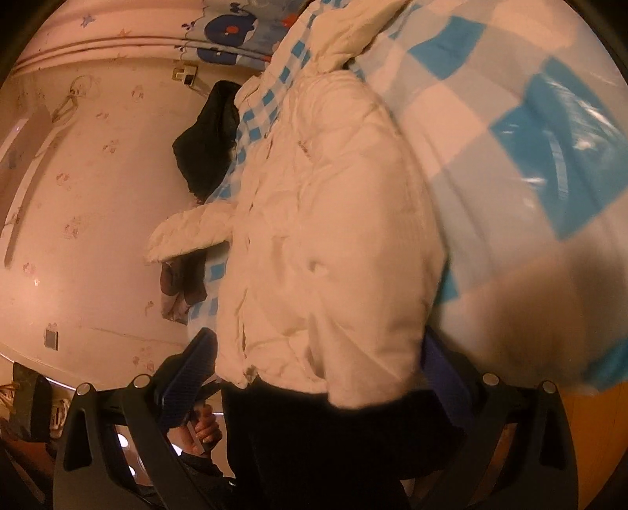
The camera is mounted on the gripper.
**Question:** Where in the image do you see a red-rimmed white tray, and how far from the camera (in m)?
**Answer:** I can't see the red-rimmed white tray here.

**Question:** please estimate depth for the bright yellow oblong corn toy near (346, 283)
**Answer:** I can't tell, because I don't see any bright yellow oblong corn toy.

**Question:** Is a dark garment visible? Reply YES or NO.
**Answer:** YES.

